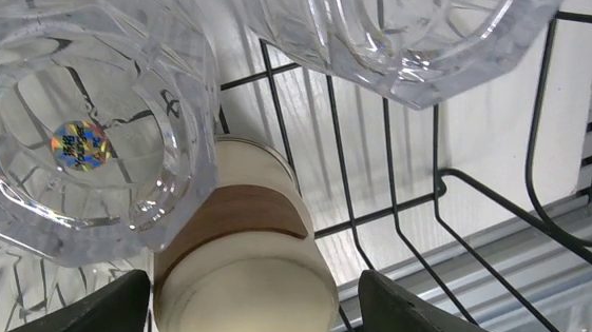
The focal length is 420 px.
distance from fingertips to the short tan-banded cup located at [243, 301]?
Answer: 16 millimeters
